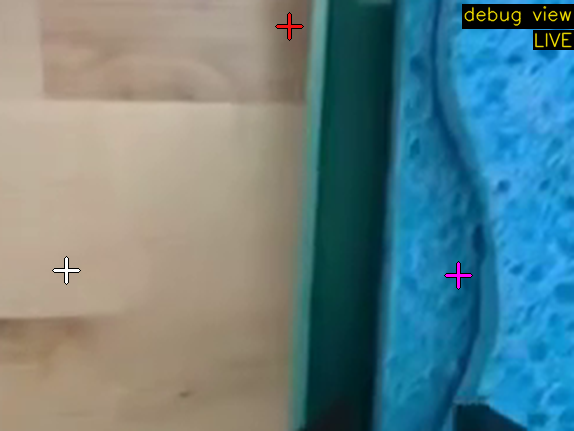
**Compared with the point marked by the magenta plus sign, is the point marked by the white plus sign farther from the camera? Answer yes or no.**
yes

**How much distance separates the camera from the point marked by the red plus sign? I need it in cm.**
16.5 cm

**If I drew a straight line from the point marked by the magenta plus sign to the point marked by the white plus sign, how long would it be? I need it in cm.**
8.3 cm

